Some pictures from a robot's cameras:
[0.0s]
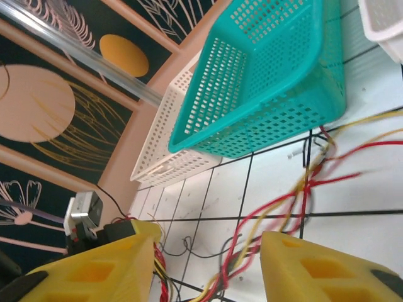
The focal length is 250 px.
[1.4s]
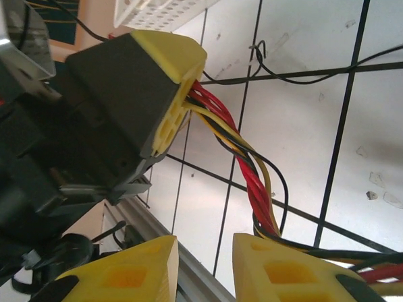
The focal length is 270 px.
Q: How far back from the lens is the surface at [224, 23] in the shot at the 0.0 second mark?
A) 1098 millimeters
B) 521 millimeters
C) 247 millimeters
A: B
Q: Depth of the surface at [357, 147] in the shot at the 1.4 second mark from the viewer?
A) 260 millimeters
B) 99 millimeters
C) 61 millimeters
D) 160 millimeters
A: D
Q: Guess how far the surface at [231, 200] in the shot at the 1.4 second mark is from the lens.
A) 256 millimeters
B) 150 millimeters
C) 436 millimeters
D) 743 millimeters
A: A
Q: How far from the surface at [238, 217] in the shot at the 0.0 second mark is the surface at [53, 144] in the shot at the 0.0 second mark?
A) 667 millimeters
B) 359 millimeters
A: A
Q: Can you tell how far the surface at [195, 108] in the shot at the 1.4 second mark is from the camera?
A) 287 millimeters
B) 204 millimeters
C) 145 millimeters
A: C
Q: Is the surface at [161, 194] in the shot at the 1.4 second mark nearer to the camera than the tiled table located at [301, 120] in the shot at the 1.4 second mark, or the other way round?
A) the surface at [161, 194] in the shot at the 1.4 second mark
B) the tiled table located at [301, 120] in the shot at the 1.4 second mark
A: B
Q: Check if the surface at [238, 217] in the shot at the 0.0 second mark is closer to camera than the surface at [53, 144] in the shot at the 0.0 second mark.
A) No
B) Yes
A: B
